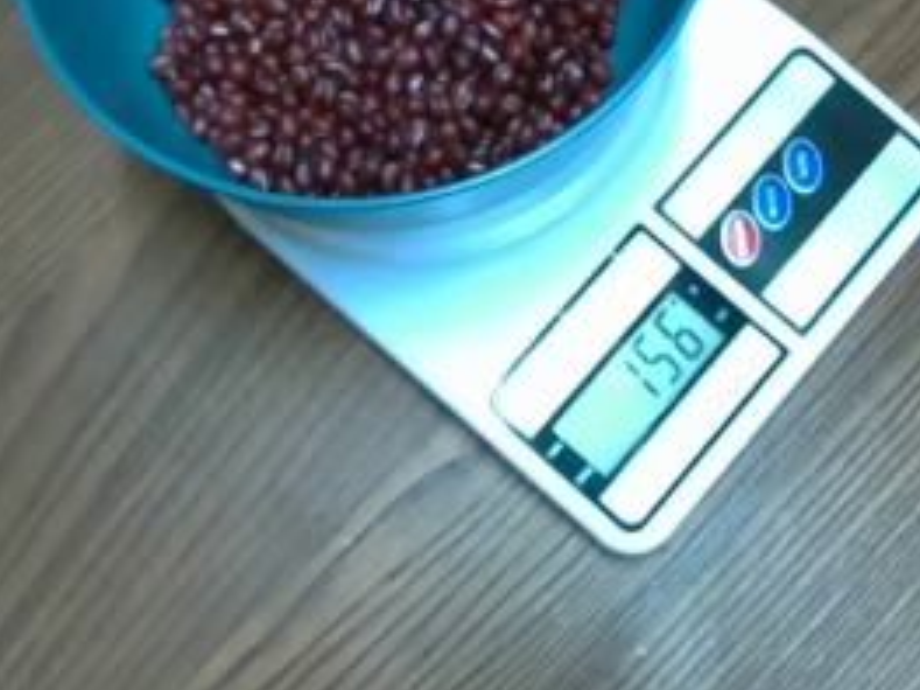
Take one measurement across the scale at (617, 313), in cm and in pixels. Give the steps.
True span: about 15.1 cm
Edges: (431, 389), (771, 3)
Apparent span = sqrt((771 - 431)^2 + (389 - 3)^2) = 514 px
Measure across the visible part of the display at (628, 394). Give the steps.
True span: about 5.1 cm
Edges: (580, 452), (697, 313)
Apparent span = sqrt((697 - 580)^2 + (452 - 313)^2) = 182 px
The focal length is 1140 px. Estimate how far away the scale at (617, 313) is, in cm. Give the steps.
Distance from the camera = focal length * true span / apparent span = 1140 * 15.1 / 514 = 33.5 cm
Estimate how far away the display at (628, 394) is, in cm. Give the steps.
Distance from the camera = focal length * true span / apparent span = 1140 * 5.1 / 182 = 31.9 cm
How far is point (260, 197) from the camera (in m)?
0.239
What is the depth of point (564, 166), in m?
0.275
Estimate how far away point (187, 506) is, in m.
0.326
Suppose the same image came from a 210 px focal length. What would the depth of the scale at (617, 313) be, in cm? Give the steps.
Distance from the camera = focal length * true span / apparent span = 210 * 15.1 / 514 = 6.2 cm
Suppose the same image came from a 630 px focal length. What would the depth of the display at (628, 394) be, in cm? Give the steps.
Distance from the camera = focal length * true span / apparent span = 630 * 5.1 / 182 = 17.7 cm
